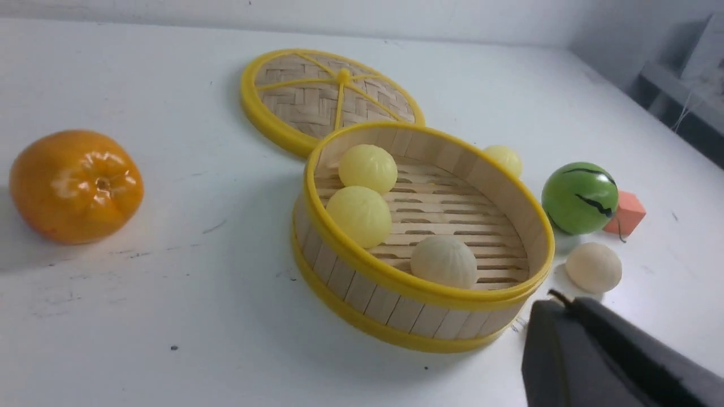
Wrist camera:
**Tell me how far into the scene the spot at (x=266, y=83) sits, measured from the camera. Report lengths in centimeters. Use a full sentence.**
In this image, the depth of the spot at (x=266, y=83) is roughly 57.3 cm.

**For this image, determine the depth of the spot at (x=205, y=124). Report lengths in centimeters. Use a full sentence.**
The camera is separated from the spot at (x=205, y=124) by 52.6 cm.

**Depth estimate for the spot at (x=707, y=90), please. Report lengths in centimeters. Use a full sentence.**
The camera is separated from the spot at (x=707, y=90) by 120.2 cm.

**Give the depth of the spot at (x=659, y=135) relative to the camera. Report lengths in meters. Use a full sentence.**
In this image, the depth of the spot at (x=659, y=135) is roughly 0.870 m.

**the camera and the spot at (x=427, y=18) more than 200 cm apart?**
No.

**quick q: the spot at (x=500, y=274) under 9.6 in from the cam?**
No.

